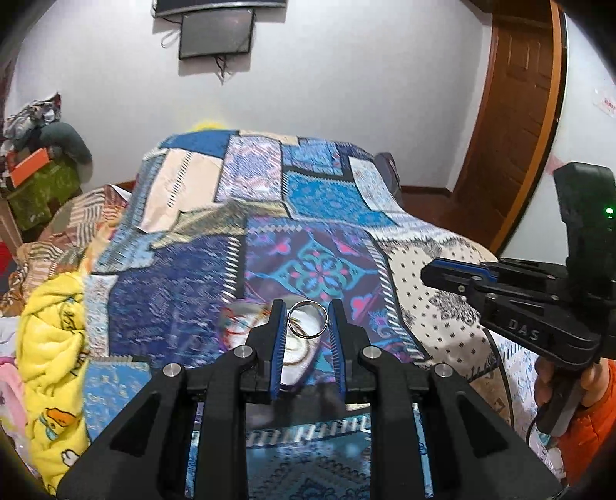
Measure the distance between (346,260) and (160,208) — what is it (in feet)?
1.36

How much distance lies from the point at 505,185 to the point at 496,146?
1.121ft

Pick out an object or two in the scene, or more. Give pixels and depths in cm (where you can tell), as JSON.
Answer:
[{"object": "wooden door", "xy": [512, 127]}, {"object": "white-lined jewelry bowl", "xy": [246, 319], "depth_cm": 22.1}, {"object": "silver bangle", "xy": [307, 318]}, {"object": "yellow blanket", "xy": [54, 346]}]

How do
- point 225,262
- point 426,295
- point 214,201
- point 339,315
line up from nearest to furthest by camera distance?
point 339,315 → point 225,262 → point 426,295 → point 214,201

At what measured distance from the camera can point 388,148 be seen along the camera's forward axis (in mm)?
1616

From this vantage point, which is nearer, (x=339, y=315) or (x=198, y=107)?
(x=339, y=315)

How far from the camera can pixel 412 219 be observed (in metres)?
0.58

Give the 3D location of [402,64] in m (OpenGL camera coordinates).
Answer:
(0.650, 1.269, -1.173)

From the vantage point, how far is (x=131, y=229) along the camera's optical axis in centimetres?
38.5

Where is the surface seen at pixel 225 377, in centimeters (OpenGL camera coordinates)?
(-2.7, -4.2, -6.4)

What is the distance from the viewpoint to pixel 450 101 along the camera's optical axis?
4.635ft

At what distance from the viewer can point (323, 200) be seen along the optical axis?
1.995 feet

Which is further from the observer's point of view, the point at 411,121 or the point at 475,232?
the point at 475,232

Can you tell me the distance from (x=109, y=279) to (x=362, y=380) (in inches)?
15.29

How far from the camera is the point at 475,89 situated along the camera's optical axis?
1351 millimetres

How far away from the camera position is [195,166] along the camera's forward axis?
56.2cm

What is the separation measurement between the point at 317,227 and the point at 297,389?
249 millimetres

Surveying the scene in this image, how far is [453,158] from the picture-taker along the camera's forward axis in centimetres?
182.0
